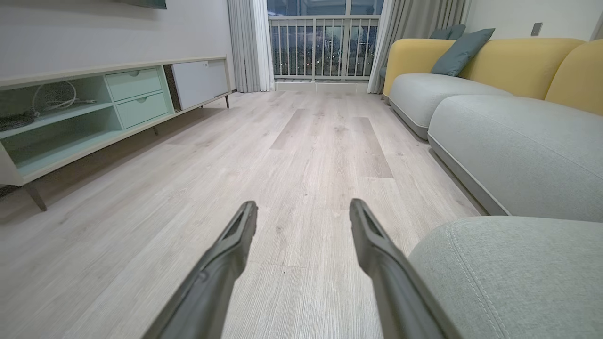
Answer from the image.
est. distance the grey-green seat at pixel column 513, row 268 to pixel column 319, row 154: 1.25 meters.
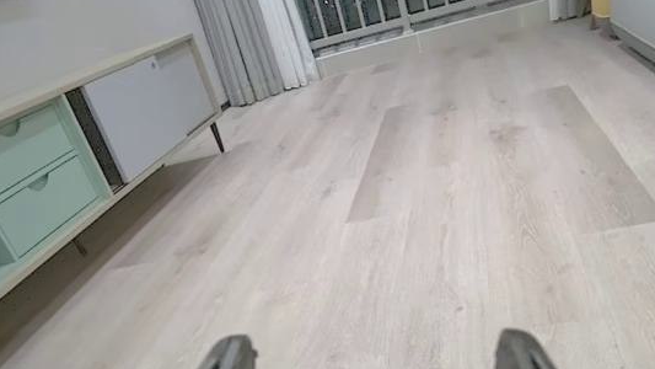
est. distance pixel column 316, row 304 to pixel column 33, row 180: 0.89 meters.
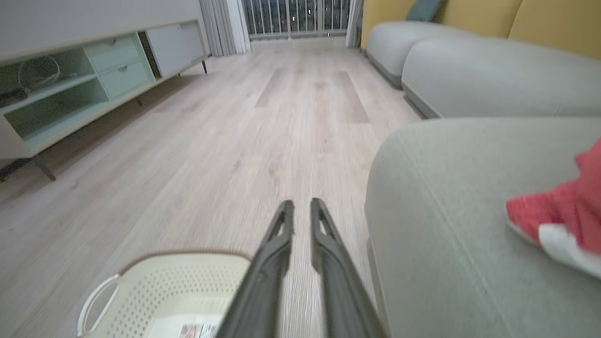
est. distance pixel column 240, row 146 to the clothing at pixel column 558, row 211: 1.16 meters.
